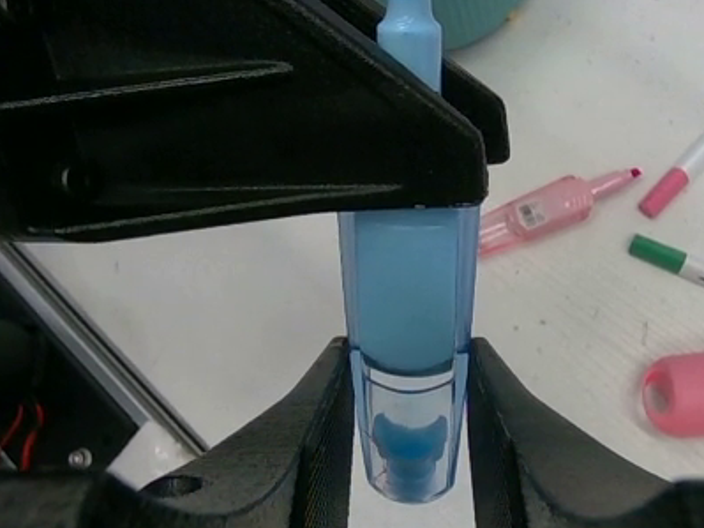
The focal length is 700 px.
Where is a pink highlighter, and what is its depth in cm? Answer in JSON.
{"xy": [558, 203], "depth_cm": 40.0}
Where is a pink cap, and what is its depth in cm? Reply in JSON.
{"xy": [689, 389], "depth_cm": 33.6}
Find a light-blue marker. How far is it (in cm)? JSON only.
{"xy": [410, 260], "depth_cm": 12.5}
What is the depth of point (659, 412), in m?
0.346
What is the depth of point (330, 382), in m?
0.116
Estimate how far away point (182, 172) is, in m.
0.118
